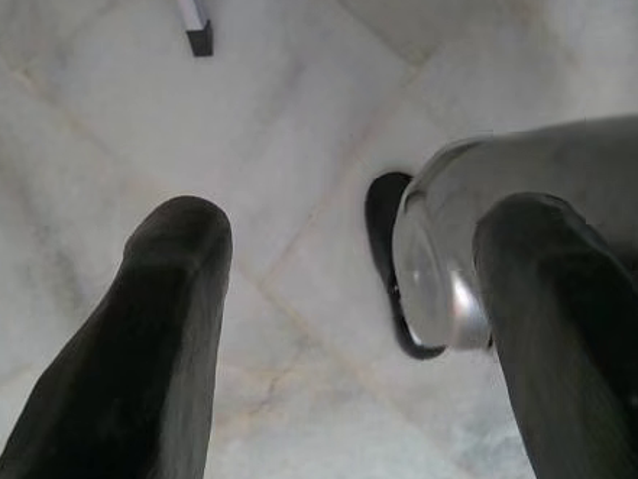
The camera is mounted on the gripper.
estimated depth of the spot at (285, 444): 24 in.
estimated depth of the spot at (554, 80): 22 in.
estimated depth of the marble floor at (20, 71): 24 in.
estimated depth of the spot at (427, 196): 10 in.
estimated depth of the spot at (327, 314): 24 in.
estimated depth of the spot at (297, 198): 23 in.
